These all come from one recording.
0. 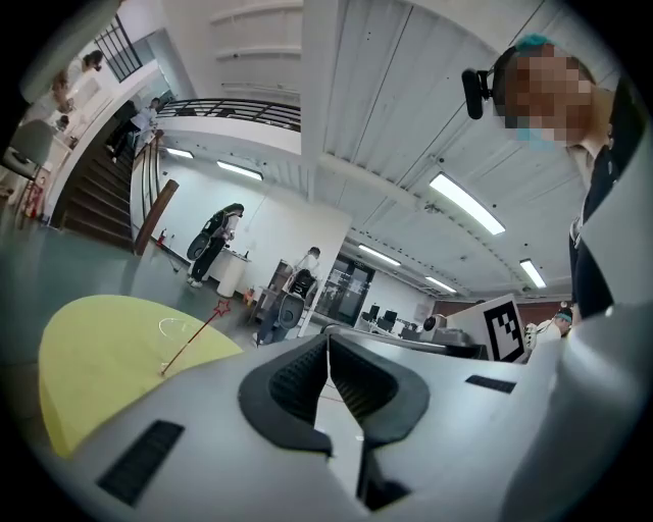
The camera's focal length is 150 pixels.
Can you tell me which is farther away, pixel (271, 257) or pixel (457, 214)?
Pixel (271, 257).
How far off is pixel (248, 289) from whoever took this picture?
About 2.60 m.
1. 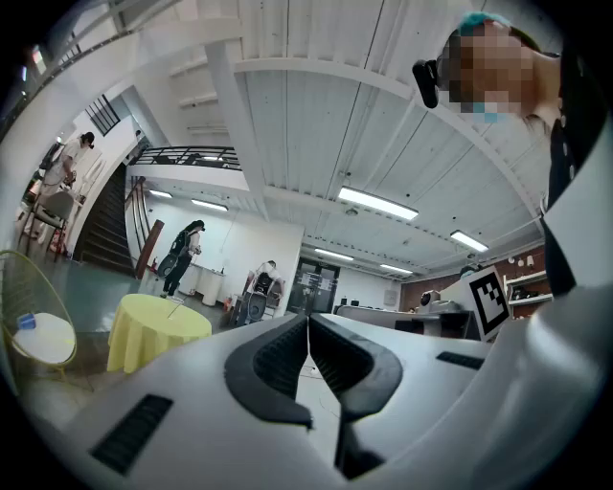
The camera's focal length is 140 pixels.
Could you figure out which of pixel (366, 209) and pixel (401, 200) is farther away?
Pixel (366, 209).
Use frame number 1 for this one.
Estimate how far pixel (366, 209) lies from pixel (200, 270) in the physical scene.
About 3.82 m.
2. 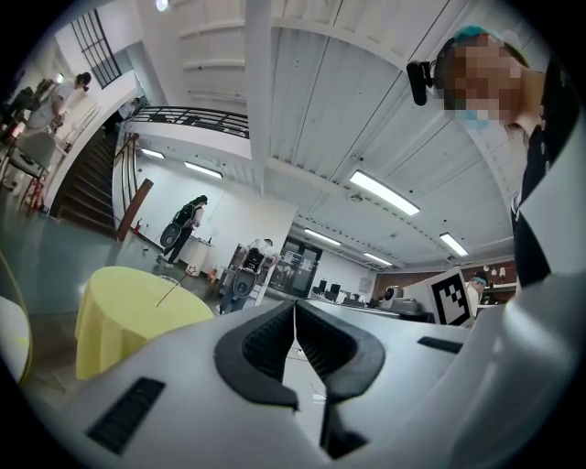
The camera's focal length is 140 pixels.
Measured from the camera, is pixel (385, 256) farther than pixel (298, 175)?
Yes.
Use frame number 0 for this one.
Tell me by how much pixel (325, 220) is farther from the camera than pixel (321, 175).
About 0.68 m.
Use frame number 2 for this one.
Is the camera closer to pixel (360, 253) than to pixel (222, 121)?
No.
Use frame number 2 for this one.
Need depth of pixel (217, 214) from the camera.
About 3.08 m.
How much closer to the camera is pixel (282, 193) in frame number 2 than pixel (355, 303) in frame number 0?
1.55 m.
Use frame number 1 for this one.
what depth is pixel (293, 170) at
About 2.11 m.
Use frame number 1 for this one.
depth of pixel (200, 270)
About 2.91 m.
